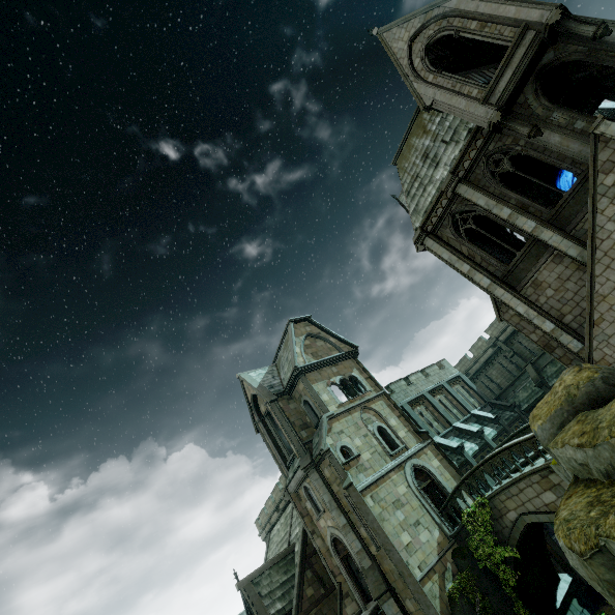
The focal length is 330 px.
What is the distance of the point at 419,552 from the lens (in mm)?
17586

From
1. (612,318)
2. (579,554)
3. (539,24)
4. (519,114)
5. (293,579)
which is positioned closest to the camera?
(579,554)

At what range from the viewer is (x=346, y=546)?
65.8 feet

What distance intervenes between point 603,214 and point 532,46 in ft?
27.0

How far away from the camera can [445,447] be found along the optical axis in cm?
2607

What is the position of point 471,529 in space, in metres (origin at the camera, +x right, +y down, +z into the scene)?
(8.28, 11.19, 17.18)

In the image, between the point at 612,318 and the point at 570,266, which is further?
the point at 570,266

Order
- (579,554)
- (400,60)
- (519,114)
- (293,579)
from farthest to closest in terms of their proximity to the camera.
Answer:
1. (293,579)
2. (400,60)
3. (519,114)
4. (579,554)

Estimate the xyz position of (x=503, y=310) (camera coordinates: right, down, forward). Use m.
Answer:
(10.24, 0.12, 17.47)

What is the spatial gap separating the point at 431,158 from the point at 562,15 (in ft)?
26.3

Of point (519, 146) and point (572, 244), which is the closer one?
point (572, 244)

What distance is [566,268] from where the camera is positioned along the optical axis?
1510cm

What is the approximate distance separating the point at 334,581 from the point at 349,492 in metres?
6.73

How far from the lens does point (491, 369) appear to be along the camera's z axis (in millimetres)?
37058

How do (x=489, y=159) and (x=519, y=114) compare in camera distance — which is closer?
(x=519, y=114)

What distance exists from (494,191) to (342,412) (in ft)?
53.3

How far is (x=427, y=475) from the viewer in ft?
70.0

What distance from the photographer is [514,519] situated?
15.9 metres

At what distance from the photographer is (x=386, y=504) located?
62.2 feet

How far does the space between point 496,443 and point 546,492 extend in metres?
14.0

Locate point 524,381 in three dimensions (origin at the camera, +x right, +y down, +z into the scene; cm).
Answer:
(2032, 691, 3156)

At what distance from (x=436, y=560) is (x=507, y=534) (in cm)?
382

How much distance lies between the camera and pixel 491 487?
16.7m
